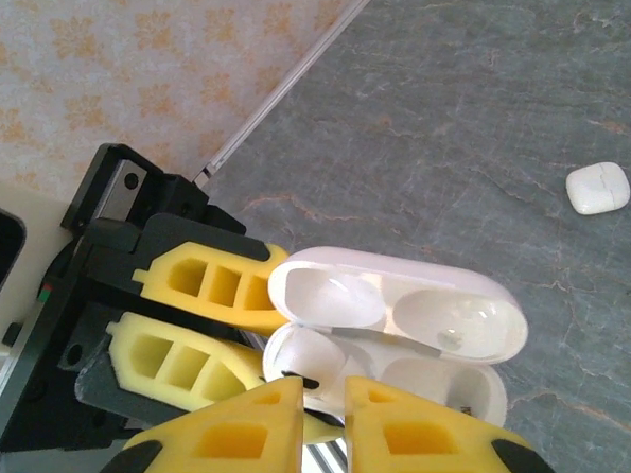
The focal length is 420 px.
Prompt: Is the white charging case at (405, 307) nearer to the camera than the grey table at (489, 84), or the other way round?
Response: the white charging case

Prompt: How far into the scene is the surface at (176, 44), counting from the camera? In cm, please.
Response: 57.7 centimetres

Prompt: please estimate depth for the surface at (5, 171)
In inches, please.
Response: 21.8 inches

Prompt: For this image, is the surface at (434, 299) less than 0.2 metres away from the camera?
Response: yep

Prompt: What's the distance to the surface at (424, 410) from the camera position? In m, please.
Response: 0.072 metres

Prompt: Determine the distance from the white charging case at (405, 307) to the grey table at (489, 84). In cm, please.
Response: 44.5 centimetres

